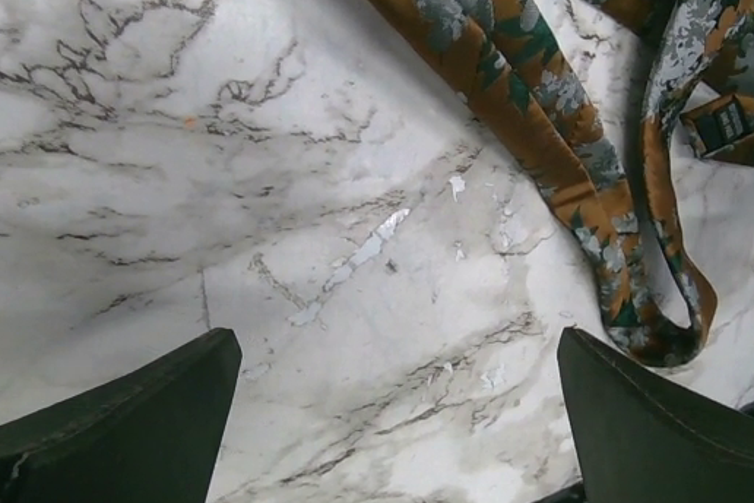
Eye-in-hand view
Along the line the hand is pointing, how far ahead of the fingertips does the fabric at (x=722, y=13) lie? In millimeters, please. roughly 137 millimeters
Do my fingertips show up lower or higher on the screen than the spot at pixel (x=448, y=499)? higher
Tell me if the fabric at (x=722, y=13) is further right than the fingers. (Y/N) Y
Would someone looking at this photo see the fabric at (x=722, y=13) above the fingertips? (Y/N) Y
